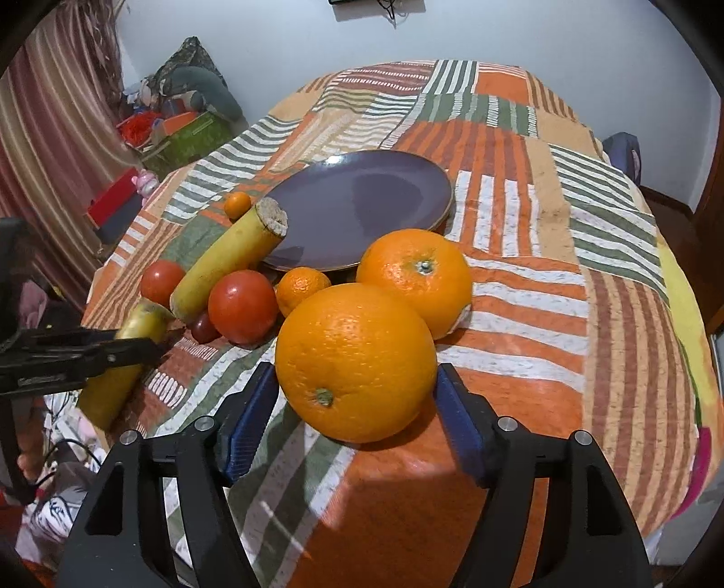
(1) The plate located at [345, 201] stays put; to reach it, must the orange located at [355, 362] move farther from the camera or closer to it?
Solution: farther
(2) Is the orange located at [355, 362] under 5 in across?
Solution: yes
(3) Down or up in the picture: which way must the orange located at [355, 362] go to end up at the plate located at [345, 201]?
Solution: up
